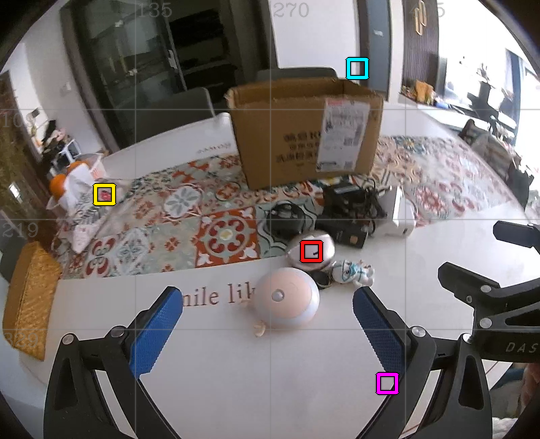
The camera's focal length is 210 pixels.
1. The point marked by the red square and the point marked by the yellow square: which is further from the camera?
The point marked by the yellow square.
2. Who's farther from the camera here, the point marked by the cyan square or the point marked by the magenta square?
The point marked by the cyan square.
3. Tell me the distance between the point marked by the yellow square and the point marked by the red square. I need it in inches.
About 17.9 inches.
